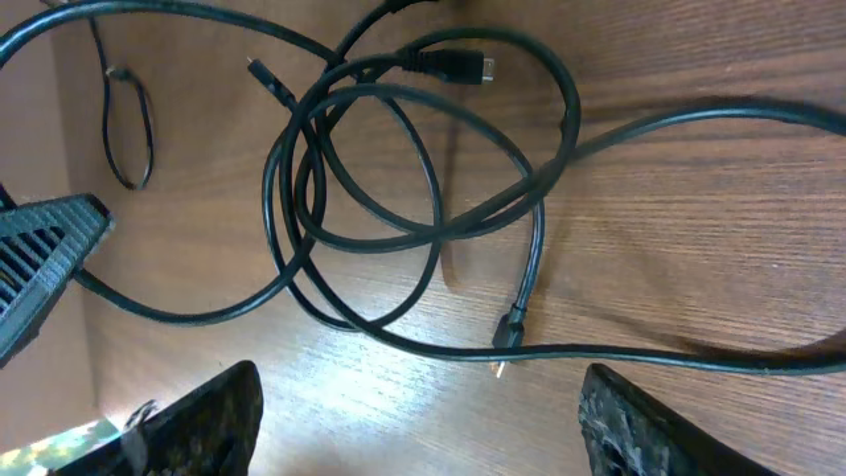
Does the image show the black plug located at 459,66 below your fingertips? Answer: No.
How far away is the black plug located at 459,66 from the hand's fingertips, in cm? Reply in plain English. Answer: The distance from the fingertips to the black plug located at 459,66 is 16.8cm.
